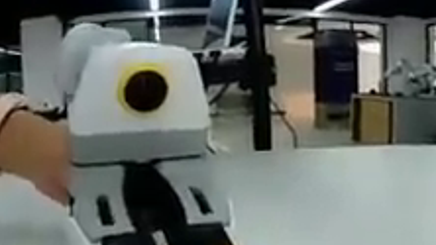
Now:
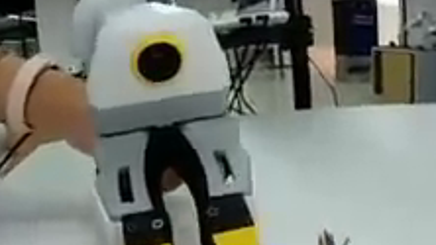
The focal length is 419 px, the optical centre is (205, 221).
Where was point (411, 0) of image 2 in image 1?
[392, 48]
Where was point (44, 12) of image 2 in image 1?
[29, 47]
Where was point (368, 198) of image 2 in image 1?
[297, 238]
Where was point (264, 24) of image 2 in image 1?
[215, 60]
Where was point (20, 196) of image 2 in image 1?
out of view
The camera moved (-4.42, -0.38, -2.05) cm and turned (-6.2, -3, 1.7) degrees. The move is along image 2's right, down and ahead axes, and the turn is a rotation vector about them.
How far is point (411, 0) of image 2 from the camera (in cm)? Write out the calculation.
In image 1: (392, 48)
Lens distortion: too large to triangulate
Estimated depth ≈ 509.3 cm
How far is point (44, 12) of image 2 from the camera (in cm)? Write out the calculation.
In image 1: (29, 47)
Lens distortion: too large to triangulate
Estimated depth ≈ 516.0 cm
